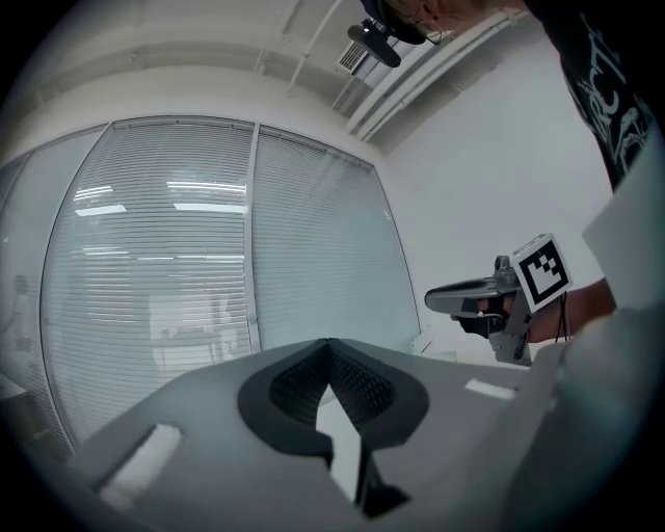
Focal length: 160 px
The distance between the lens and the point at (x=408, y=128) is 53.6 inches.
Measured from the camera, the closer of the point at (x=471, y=264) and the point at (x=265, y=331) is the point at (x=265, y=331).
The distance from the camera to the point at (x=320, y=272) comes out to 29.3 inches.
The point at (x=402, y=335) appears at a camera distance of 36.8 inches.
The range from the camera to the point at (x=455, y=174) is 40.2 inches.
Looking through the camera, the point at (x=316, y=218) is about 32.5 inches away.
